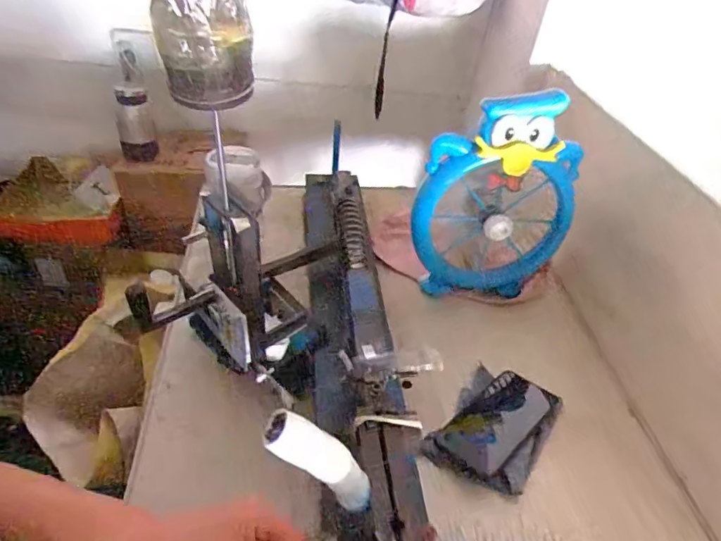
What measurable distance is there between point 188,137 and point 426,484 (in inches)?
38.87

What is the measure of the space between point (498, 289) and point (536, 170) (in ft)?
0.65

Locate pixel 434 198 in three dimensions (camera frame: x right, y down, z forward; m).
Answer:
(0.104, -0.101, 0.687)

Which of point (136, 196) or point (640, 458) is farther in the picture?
point (136, 196)

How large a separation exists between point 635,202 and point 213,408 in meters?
0.61

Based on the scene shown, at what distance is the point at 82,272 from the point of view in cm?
120.2

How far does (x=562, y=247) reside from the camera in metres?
0.73

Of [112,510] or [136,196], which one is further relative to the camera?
[136,196]

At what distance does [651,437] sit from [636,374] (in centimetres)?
8.2

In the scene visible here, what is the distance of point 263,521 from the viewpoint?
0.33 metres

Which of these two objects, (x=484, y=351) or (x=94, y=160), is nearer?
(x=484, y=351)

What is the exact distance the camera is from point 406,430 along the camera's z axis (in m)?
0.40

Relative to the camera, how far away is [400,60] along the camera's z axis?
1215 millimetres

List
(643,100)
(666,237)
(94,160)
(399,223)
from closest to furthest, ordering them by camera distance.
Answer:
(666,237) < (399,223) < (643,100) < (94,160)

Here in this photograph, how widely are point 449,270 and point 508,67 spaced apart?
779mm

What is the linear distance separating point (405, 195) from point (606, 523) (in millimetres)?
653

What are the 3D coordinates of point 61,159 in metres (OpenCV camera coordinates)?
(-0.798, -0.296, 1.310)

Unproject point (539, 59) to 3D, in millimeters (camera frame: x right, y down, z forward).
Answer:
(337, -397, 923)

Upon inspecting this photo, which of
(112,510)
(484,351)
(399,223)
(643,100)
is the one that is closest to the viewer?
(112,510)

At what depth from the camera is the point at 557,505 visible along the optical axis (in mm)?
688

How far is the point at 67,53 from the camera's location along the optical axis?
130.1 centimetres

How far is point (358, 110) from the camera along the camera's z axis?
1.39 metres

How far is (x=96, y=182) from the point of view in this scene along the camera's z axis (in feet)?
4.13
